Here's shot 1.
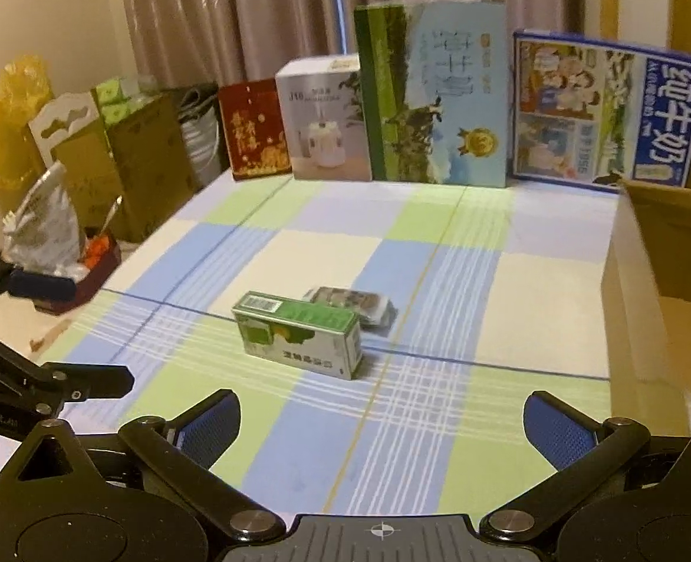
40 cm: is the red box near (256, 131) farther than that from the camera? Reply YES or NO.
YES
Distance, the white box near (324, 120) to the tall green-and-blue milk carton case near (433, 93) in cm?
17.1 cm
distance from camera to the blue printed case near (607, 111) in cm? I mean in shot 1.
50.4 cm
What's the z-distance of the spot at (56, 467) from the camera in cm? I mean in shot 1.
7.0 cm
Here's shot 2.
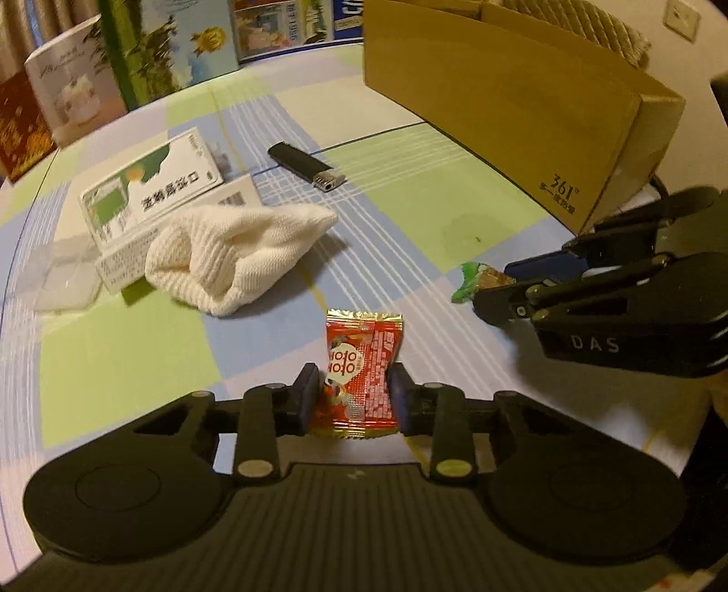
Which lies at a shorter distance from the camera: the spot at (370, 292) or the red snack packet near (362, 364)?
the red snack packet near (362, 364)
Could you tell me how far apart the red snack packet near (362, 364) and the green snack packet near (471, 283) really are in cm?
8.6 cm
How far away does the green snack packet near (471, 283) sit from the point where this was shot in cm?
19.4 cm
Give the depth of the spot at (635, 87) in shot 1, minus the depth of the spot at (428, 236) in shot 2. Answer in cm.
22.8 cm
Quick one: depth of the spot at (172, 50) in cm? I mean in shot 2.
37.6 cm
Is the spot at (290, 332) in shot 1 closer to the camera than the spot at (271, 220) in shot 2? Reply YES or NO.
NO
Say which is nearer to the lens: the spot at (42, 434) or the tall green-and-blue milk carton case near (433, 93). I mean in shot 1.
the spot at (42, 434)
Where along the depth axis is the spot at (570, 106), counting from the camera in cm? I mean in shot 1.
52.8 cm
